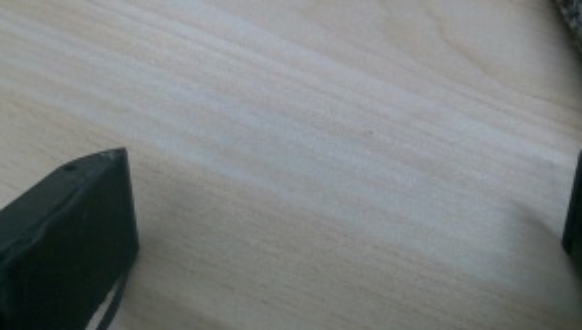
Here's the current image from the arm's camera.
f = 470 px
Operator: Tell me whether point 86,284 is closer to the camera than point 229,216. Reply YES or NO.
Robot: YES.
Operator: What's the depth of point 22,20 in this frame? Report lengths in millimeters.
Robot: 127 mm.
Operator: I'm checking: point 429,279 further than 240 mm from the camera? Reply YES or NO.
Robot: NO.
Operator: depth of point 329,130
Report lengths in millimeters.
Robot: 110 mm.
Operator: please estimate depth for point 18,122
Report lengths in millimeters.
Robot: 114 mm.
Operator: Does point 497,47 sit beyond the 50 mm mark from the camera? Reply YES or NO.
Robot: YES.
